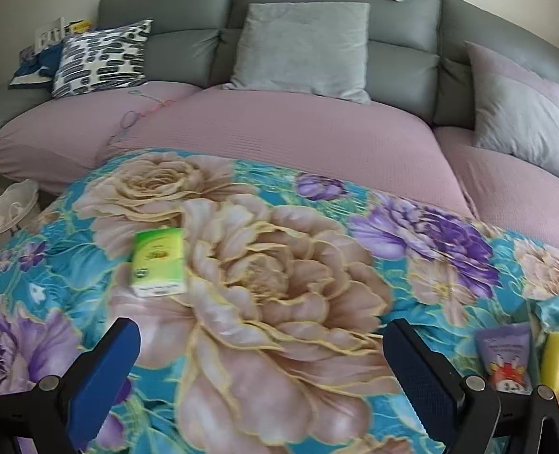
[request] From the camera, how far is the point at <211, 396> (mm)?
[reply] 185 mm
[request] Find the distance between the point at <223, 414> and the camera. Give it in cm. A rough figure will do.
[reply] 18 cm
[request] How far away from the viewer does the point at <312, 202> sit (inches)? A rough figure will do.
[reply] 14 in
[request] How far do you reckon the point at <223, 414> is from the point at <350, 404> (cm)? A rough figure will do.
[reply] 9 cm
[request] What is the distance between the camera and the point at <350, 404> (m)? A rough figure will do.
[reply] 0.18 m
